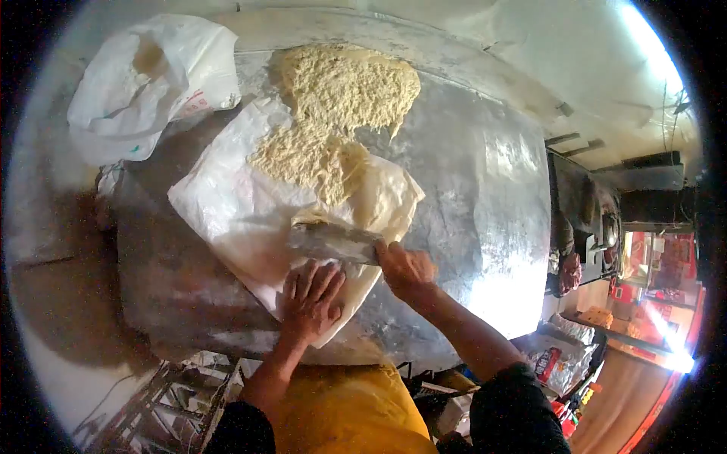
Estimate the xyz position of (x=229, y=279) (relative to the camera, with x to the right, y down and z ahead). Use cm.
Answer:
(-27.8, 10.6, 44.4)

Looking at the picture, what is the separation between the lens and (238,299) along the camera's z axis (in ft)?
1.455

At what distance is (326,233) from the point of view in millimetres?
447

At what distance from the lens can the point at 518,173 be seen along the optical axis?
589 mm

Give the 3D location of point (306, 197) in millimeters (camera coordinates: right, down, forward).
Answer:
(-106, -68, 470)

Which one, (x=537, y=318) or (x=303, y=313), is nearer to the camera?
(x=303, y=313)

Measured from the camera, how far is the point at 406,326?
4.338 feet

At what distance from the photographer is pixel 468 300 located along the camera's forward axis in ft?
1.801

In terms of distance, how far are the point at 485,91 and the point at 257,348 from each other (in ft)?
3.100

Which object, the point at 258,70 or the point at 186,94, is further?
the point at 258,70

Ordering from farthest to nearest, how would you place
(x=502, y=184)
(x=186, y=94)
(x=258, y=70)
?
(x=502, y=184) > (x=258, y=70) > (x=186, y=94)

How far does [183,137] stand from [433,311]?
67.4 cm

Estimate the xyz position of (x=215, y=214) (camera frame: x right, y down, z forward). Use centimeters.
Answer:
(-27.0, -3.1, 38.2)

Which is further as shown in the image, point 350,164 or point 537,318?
point 537,318

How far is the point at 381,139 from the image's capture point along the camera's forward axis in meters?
0.509

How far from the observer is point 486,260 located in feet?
1.827

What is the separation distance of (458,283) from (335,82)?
56.8cm

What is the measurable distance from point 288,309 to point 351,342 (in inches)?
6.32

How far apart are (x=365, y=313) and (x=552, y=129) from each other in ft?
3.217

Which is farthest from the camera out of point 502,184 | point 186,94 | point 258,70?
point 502,184

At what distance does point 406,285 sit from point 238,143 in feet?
1.441

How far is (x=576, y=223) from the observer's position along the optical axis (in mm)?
789

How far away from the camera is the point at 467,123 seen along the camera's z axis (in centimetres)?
54.5
